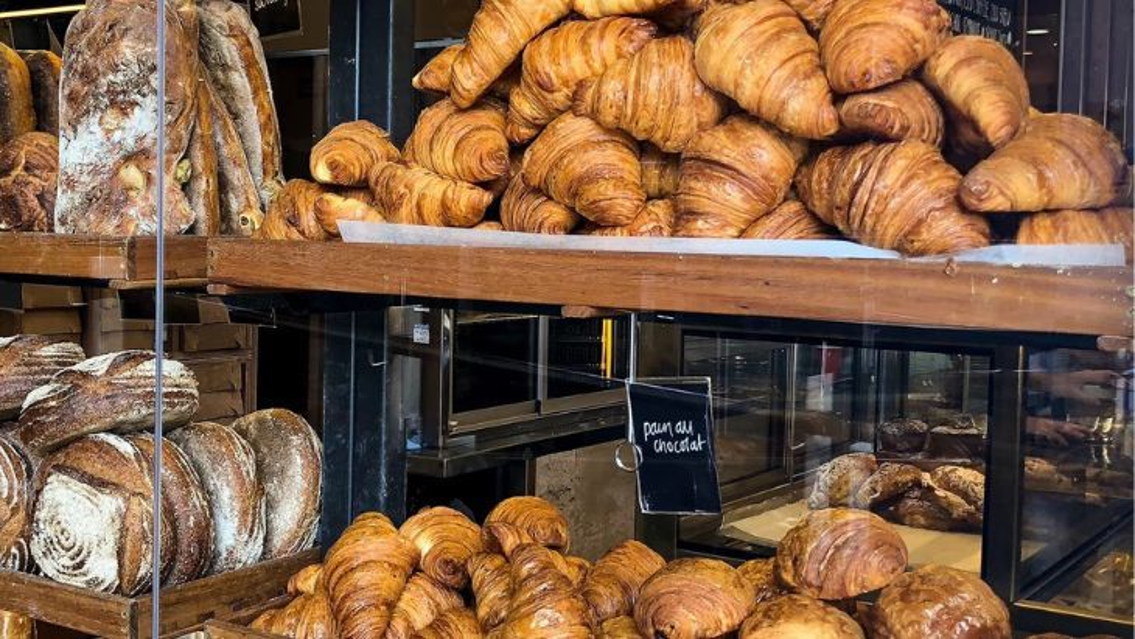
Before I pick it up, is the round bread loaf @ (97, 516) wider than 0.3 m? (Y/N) N
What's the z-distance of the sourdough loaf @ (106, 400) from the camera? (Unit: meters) 2.28 m
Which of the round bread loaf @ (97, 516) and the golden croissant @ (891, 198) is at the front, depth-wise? the golden croissant
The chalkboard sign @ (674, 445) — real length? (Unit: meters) 0.13 m
